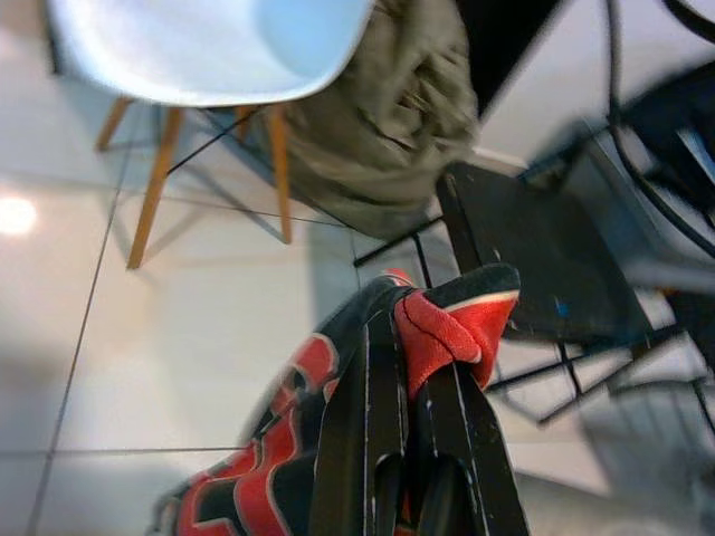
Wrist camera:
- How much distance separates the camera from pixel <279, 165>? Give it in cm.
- 99 centimeters
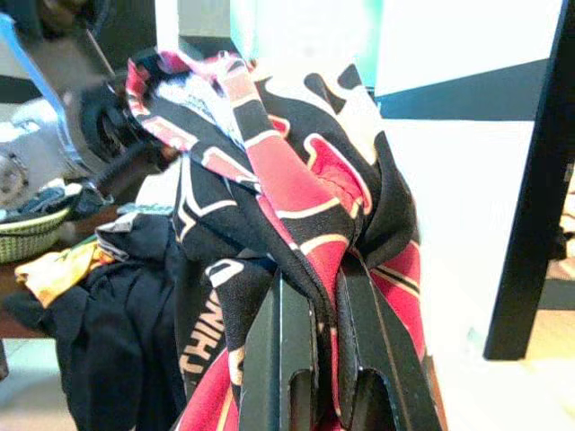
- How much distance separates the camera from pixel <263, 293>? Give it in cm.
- 9 centimeters
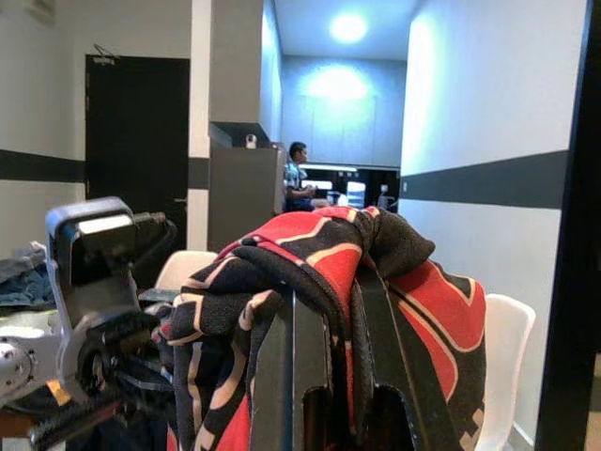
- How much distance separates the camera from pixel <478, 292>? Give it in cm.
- 13 centimeters
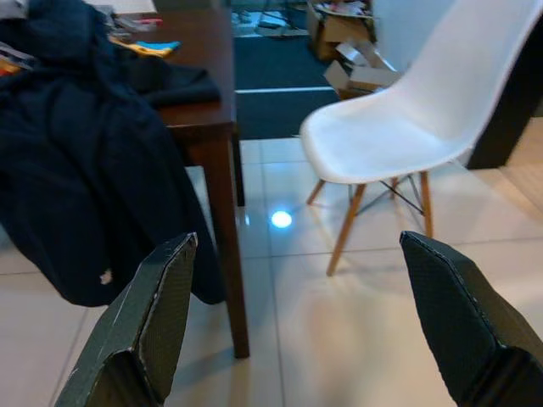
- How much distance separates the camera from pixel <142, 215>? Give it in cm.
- 42 centimeters
